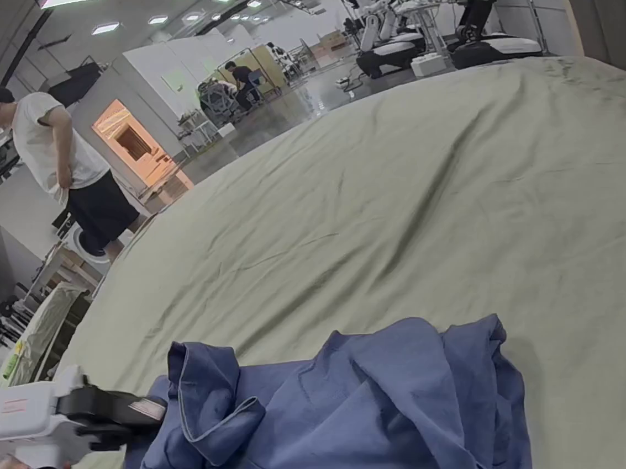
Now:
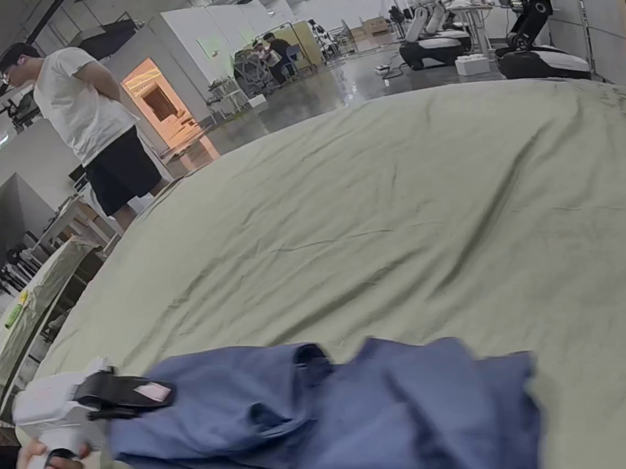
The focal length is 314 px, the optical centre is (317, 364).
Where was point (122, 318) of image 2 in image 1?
[107, 354]
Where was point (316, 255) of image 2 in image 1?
[270, 269]
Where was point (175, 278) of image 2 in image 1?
[151, 309]
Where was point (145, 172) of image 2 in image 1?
[120, 211]
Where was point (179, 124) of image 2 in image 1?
[154, 162]
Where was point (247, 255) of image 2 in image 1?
[212, 279]
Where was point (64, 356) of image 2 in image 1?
hidden
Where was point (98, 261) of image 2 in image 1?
[86, 304]
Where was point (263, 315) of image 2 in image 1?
[225, 332]
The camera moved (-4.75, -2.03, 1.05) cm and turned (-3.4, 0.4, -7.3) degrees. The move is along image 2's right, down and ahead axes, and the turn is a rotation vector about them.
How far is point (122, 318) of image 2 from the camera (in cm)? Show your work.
In image 1: (107, 354)
Lens distortion: too large to triangulate
Depth by eye ≈ 57.1 cm
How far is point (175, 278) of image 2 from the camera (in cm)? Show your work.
In image 1: (151, 309)
Lens distortion: too large to triangulate
Depth by eye ≈ 54.5 cm
